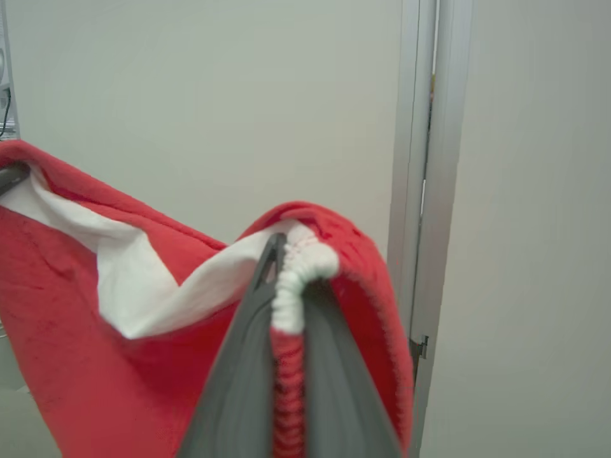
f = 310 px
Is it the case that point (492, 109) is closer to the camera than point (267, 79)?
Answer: Yes.
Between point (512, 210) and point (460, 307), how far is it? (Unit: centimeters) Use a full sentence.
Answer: distance from point (460, 307) to point (512, 210) is roughly 11.8 cm
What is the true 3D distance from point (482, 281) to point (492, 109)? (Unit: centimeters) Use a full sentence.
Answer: The distance from point (482, 281) to point (492, 109) is 17.9 cm.
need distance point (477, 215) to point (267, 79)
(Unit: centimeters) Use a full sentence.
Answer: Measured point to point, point (477, 215) and point (267, 79) are 32.9 cm apart.
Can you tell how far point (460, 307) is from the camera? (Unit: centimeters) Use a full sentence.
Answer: From the viewpoint of this photo, point (460, 307) is 35.7 cm away.
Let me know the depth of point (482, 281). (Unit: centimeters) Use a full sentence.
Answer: Point (482, 281) has a depth from the camera of 34.6 cm.
